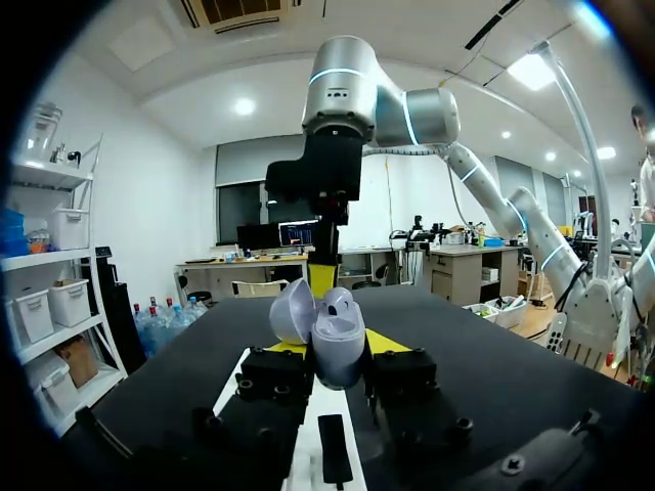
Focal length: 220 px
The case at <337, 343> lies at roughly 0.09 meters from the camera.
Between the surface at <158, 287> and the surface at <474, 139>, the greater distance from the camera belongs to the surface at <474, 139>.
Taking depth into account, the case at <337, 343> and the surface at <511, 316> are 1.91 meters apart.
